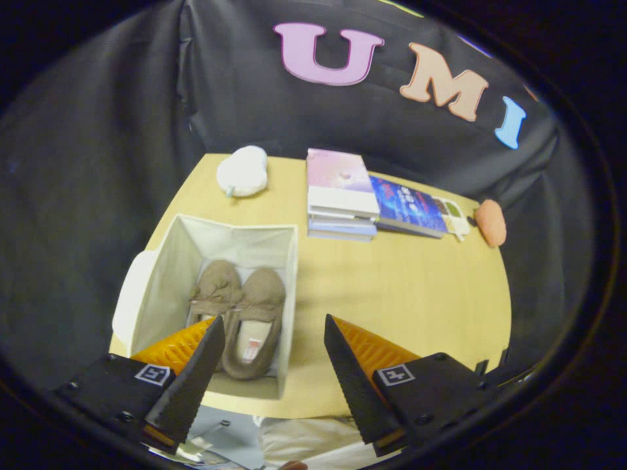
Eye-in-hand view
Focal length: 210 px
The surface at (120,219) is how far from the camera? Depth: 49.8 cm.
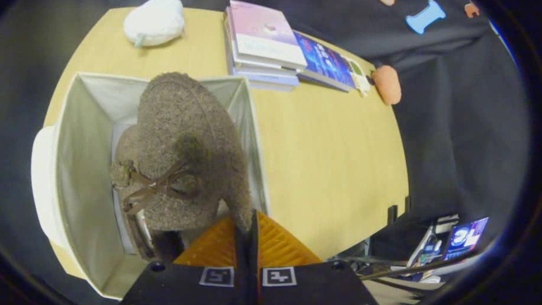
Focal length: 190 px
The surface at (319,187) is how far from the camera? Depth: 43.3 cm.
